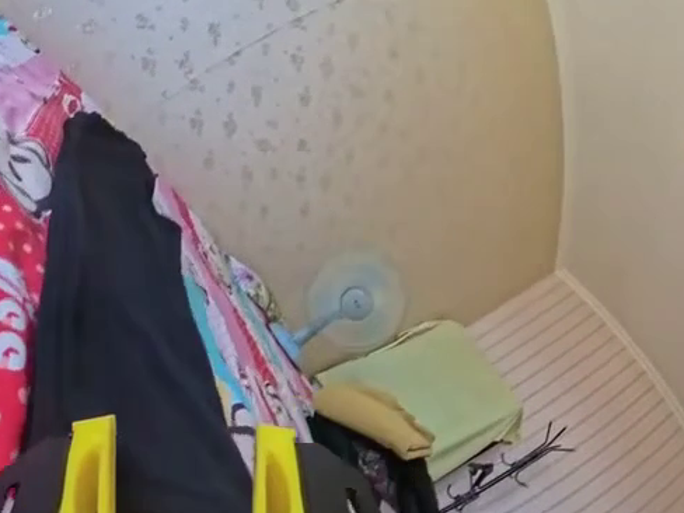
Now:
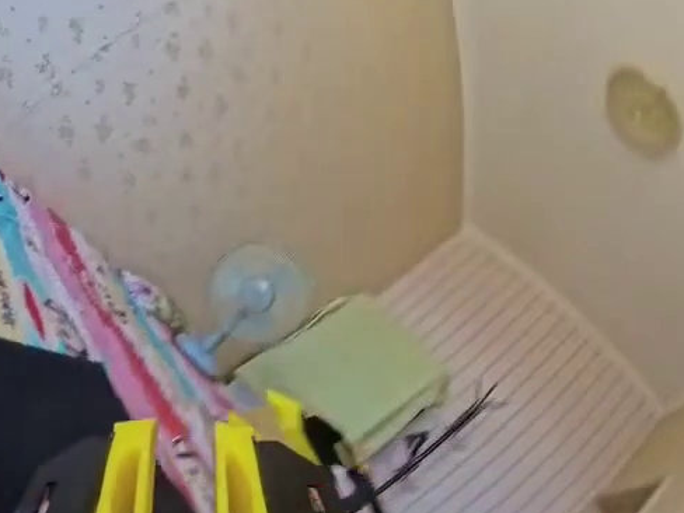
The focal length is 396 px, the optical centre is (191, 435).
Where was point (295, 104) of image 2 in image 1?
[403, 127]
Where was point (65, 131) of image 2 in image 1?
[198, 122]
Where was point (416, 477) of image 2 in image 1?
[477, 508]
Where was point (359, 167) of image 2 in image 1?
[459, 194]
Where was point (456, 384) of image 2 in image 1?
[529, 424]
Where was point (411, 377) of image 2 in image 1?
[487, 407]
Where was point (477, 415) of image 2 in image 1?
[543, 457]
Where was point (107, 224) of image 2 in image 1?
[224, 212]
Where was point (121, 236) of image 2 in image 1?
[235, 224]
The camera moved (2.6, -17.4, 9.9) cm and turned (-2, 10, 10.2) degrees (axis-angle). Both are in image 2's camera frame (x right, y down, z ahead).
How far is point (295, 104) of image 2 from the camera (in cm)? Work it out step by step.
In image 1: (403, 127)
Lens distortion: too large to triangulate
Depth ≈ 121.0 cm
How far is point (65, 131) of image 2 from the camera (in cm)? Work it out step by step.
In image 1: (198, 122)
Lens distortion: too large to triangulate
Depth ≈ 101.9 cm
